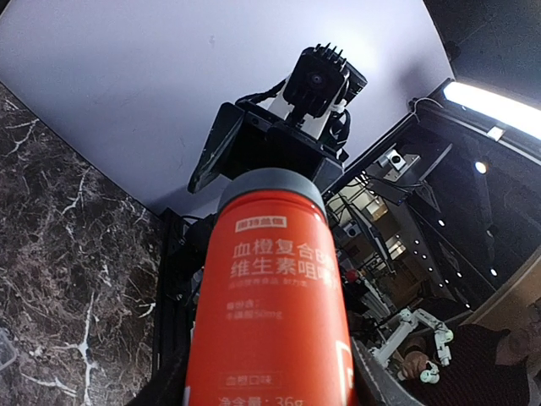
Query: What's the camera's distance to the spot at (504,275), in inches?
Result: 137.3 inches
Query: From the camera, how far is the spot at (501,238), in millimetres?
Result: 3313 millimetres
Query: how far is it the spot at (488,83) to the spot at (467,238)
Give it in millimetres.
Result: 2864 millimetres
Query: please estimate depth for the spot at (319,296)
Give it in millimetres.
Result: 80 millimetres
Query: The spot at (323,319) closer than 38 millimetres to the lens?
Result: No
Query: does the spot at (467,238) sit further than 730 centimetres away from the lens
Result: No
